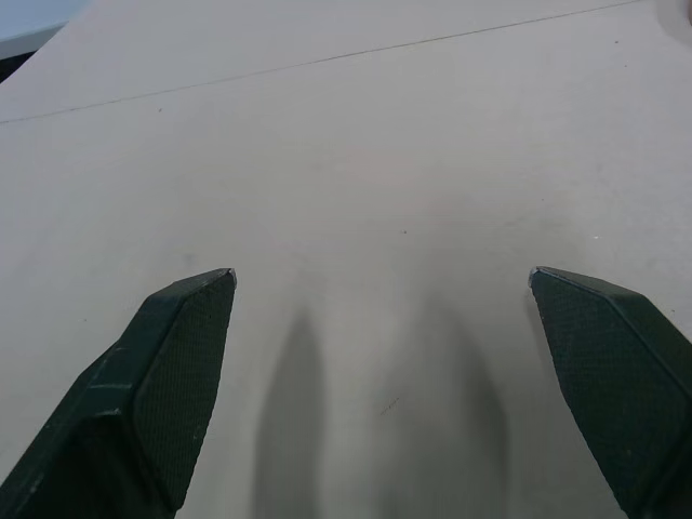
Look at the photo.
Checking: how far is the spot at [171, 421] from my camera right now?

6.6 cm.

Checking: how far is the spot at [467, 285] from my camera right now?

12.8 cm.

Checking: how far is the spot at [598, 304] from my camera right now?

7.4 cm.

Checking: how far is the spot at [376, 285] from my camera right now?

13.6 cm.

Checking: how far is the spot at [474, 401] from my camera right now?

10.6 cm.

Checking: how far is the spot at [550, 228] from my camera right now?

13.5 cm.

